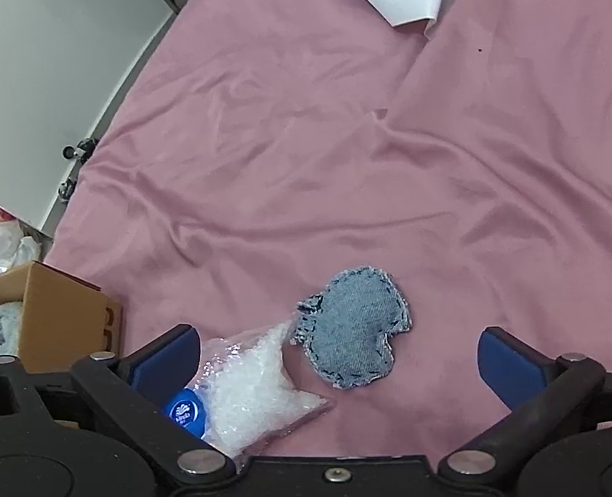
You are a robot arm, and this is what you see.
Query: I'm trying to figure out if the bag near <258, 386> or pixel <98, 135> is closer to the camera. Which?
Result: The bag near <258, 386>
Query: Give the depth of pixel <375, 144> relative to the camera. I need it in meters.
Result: 0.295 meters
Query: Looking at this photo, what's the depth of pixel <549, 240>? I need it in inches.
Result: 8.3 inches
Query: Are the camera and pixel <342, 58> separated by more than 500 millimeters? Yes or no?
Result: No
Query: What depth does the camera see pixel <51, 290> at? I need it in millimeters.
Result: 304 millimeters
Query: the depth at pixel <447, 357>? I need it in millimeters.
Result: 217 millimeters
